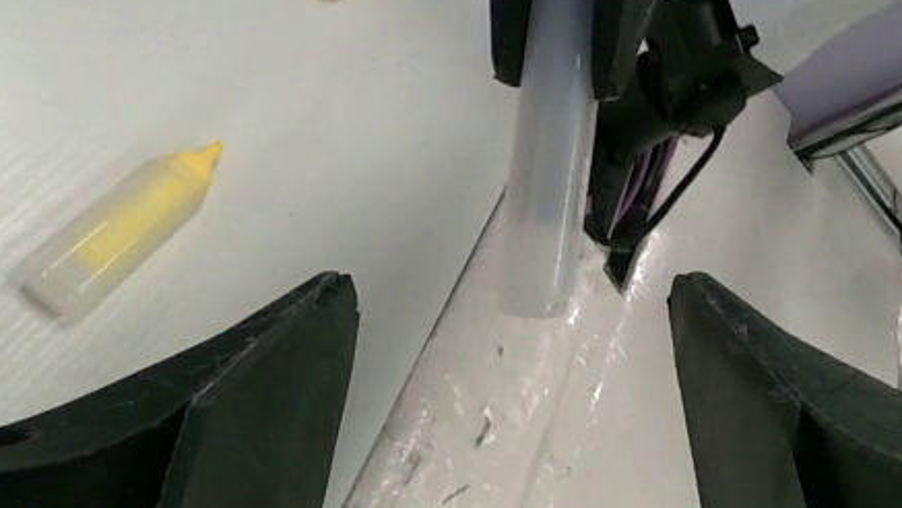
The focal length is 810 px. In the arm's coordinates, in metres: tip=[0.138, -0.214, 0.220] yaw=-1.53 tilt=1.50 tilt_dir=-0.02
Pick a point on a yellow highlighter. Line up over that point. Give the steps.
Yellow highlighter: at (79, 267)
Where the gripper would land: (98, 494)
Error right in the picture ≈ -0.032 m
Error up in the picture ≈ 0.076 m
Picture right, in the arm's axes = (cos(yaw), sin(yaw)) = (cos(-1.53), sin(-1.53)) = (0.041, -0.999)
Picture up, in the arm's axes = (-sin(yaw), cos(yaw)) = (0.999, 0.041)
Move = error right × picture right + error up × picture up = -0.032 × (0.041, -0.999) + 0.076 × (0.999, 0.041) = (0.075, 0.035) m
Goal = tip + move = (0.138, -0.214) + (0.075, 0.035) = (0.213, -0.179) m
Length of the move = √(0.075² + 0.035²) = 0.083 m
Lined up to begin with (within 0.02 m)? 0.083 ≥ 0.02, so no
